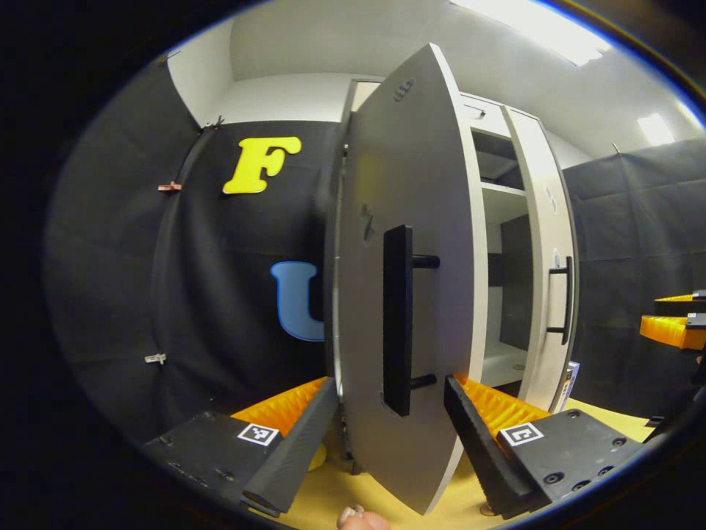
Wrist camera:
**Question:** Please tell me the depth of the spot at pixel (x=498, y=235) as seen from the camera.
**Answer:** About 68.0 centimeters

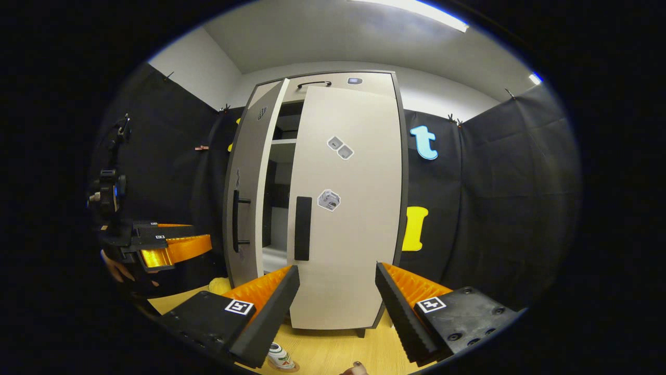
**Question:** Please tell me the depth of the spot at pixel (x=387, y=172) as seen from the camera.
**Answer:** About 36.5 centimeters

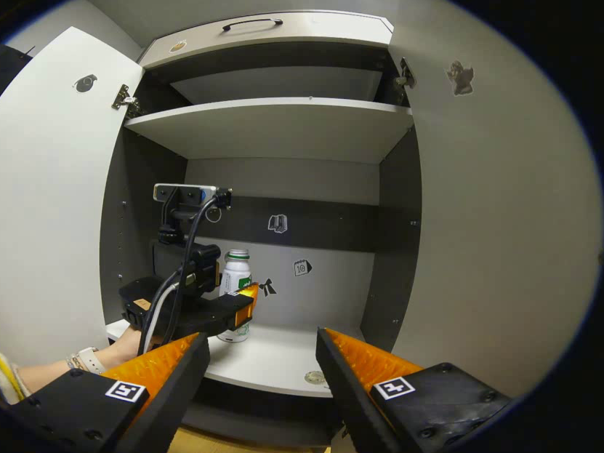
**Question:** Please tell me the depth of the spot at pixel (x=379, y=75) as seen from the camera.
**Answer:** About 36.5 centimeters

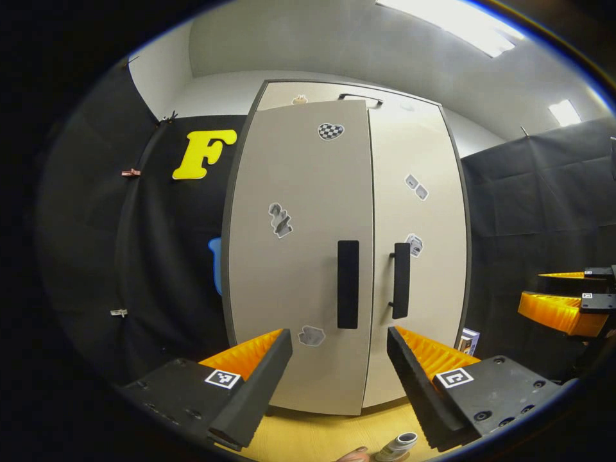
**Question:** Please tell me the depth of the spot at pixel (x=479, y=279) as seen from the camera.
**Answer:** About 95.0 centimeters

